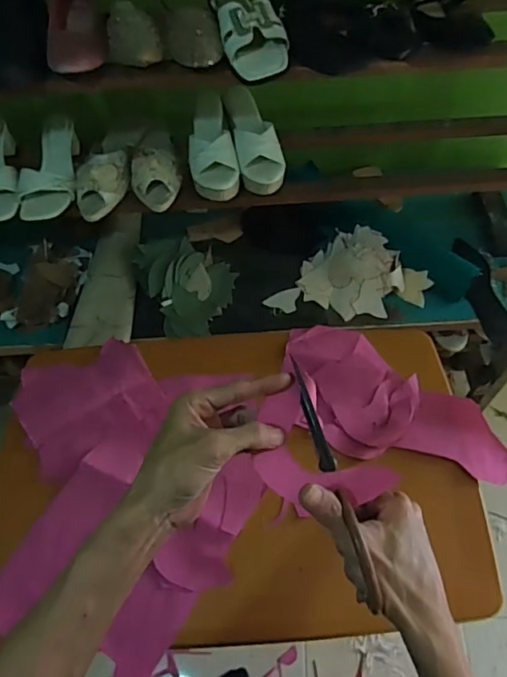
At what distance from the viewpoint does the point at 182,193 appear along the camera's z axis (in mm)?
936

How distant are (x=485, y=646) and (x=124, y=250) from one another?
1.322m

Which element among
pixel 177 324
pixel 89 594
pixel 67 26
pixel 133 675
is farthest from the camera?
pixel 177 324

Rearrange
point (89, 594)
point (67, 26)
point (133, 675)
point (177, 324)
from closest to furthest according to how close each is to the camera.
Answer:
point (89, 594) → point (133, 675) → point (67, 26) → point (177, 324)

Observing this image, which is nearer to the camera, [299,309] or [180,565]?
[180,565]

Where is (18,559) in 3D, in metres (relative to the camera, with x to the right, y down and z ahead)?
(-0.340, 0.320, 0.754)

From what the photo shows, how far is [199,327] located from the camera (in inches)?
42.71

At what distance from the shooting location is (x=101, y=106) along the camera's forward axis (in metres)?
1.166

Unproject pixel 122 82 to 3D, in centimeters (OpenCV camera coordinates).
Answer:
(-19.1, -37.4, 76.1)

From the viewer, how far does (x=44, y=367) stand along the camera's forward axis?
35.55 inches

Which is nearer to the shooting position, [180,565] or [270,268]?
[180,565]

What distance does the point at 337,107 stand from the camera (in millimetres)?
1217

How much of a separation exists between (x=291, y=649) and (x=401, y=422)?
0.825 m

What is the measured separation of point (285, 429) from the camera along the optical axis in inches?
16.97

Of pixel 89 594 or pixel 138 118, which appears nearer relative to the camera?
pixel 89 594

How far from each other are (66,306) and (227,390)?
0.796m

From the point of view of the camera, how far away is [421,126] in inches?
40.85

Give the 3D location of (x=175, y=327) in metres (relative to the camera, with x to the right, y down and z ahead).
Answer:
(-0.163, -0.023, 1.087)

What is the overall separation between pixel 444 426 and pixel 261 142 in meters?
0.577

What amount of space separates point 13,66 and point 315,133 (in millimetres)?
574

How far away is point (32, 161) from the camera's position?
101.9 centimetres

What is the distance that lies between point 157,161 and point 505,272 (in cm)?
79.4

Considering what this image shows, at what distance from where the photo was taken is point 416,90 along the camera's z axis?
116.5cm
